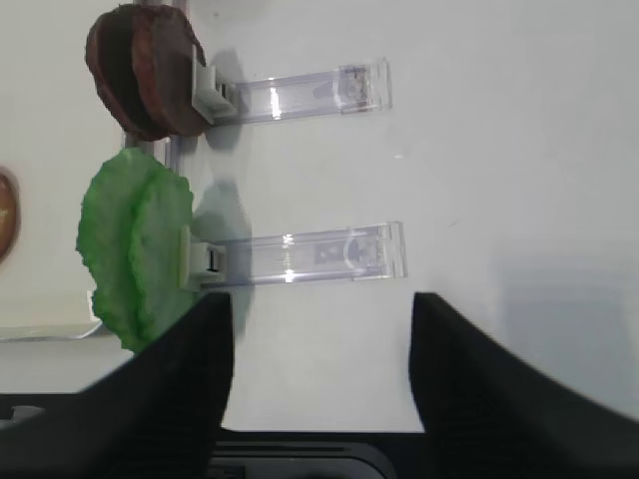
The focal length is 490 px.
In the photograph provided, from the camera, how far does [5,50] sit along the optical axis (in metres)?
0.438

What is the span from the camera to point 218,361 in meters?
0.106

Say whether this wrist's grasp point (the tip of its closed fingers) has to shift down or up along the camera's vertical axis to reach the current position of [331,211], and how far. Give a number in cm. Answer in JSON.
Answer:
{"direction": "up", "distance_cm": 3.5}

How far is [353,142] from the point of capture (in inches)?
14.08

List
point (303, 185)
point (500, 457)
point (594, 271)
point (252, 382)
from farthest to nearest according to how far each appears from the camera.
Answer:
point (303, 185) > point (252, 382) > point (594, 271) > point (500, 457)

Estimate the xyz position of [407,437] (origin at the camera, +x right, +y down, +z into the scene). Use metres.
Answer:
(0.053, 0.134, 0.307)

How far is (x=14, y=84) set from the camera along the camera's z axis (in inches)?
16.86

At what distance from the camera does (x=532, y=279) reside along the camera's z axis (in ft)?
1.026

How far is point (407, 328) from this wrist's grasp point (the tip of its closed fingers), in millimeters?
211

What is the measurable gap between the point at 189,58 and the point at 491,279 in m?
0.254

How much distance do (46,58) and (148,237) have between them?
26.5 centimetres

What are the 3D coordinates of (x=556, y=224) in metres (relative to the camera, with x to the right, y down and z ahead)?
(0.152, 0.000, 0.318)

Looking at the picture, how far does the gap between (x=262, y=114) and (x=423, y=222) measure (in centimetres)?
14.9

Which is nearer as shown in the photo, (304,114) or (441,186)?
(441,186)

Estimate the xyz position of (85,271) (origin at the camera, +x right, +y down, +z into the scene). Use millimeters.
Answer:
(-181, 36, 374)

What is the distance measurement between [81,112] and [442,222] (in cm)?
30.7

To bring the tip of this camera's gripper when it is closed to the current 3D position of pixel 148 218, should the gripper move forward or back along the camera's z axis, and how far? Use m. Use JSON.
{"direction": "forward", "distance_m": 0.146}

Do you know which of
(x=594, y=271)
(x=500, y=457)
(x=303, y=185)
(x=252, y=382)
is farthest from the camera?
(x=303, y=185)

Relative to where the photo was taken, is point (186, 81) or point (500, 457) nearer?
point (500, 457)

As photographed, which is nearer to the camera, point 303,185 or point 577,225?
point 577,225

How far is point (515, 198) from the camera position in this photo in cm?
32.6

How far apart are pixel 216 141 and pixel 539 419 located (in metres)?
0.346

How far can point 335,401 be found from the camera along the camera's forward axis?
32.0 cm

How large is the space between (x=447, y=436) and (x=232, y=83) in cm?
33.7

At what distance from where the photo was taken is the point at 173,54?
319 mm

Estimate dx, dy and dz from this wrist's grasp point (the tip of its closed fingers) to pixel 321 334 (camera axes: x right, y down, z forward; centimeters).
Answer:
(0.0, 5.0, 20.9)

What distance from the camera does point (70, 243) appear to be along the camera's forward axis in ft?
1.253
